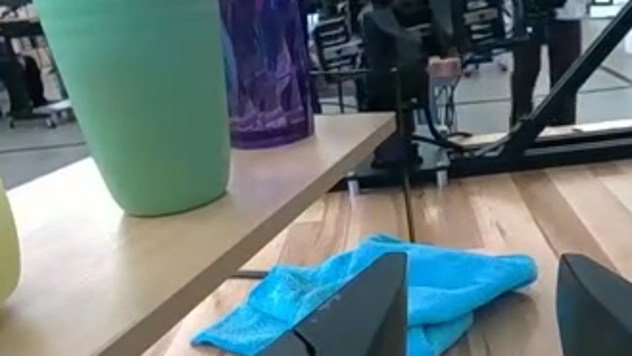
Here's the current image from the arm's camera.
> Depth to the surface at (58, 189), please. Roughly is fine. Use a full sentence.
The picture puts the surface at (58, 189) at a depth of 16 inches.
> Give the depth of the surface at (83, 24) relative to the camera. Roughly is fine. Use a full sentence.
Along the camera's viewing axis, the surface at (83, 24) is 11 inches out.
> How far into the scene is the surface at (137, 151), counting from the camera? Roughly is fine. Use a full sentence.
Seen from the camera, the surface at (137, 151) lies at a depth of 12 inches.
